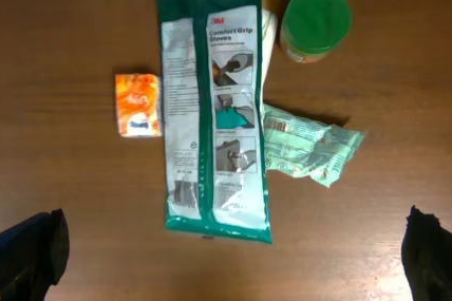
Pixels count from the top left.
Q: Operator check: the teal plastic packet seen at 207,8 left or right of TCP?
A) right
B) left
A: B)
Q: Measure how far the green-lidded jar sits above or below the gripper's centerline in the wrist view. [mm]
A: up by 15mm
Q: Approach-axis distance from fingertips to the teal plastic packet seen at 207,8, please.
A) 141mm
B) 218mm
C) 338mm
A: C)
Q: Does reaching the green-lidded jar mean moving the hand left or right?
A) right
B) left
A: A)
